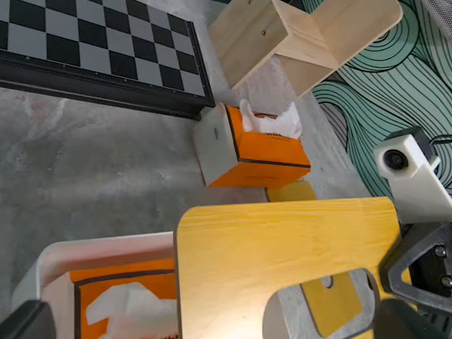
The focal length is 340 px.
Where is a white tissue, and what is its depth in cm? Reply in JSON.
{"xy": [141, 314], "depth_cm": 24.3}
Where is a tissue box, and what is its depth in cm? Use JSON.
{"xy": [247, 160], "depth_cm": 42.3}
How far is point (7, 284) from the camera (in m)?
0.28
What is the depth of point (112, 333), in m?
0.23
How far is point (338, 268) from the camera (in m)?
0.22
